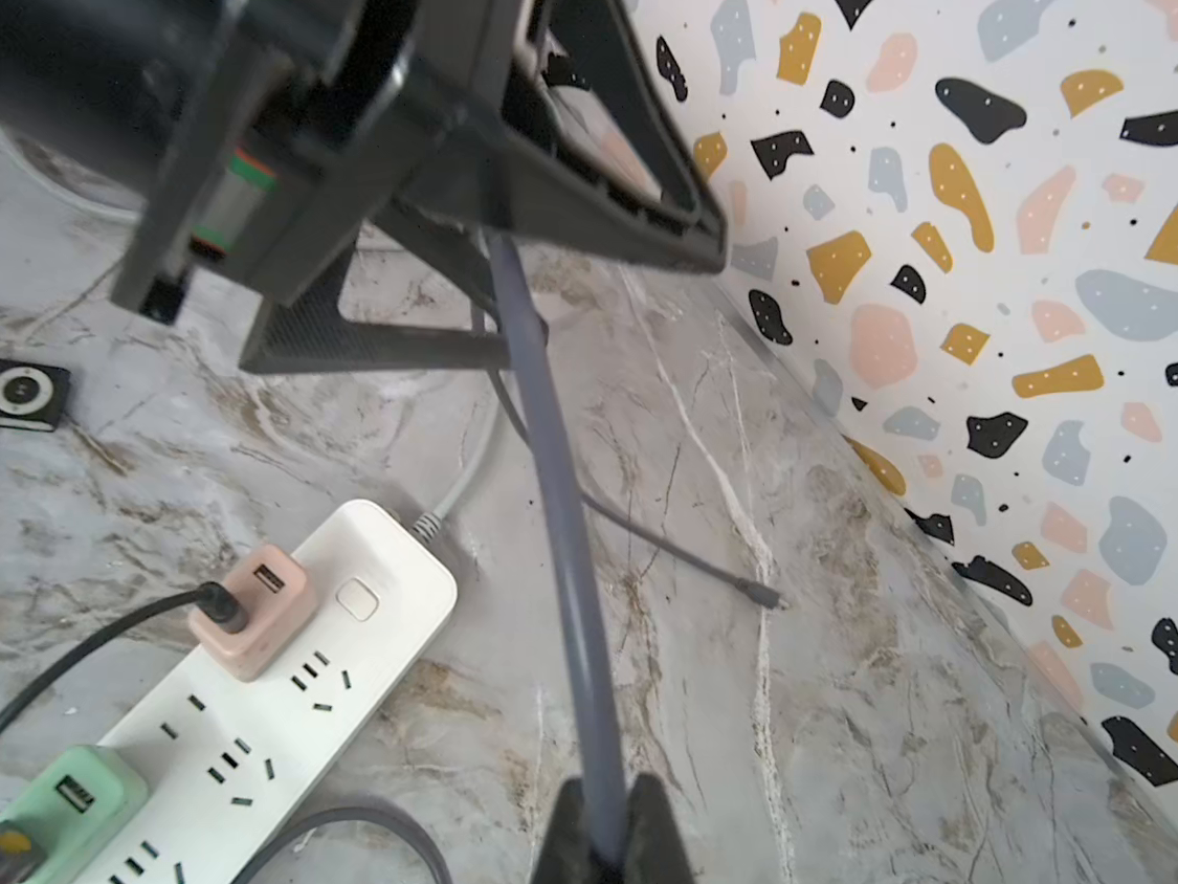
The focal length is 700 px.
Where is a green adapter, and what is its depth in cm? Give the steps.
Pixel: (92, 791)
Edge pixels: (24, 791), (91, 858)
Size in the image = sqrt((91 - 24)**2 + (858 - 791)**2) = 95 px
Real size ~ 3.0 cm
Distance from the camera = focal length * real size / size in the image = 700 * 3.0 / 95 = 22.1 cm
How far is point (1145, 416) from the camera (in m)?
0.407
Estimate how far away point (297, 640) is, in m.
0.313
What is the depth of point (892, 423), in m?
0.527
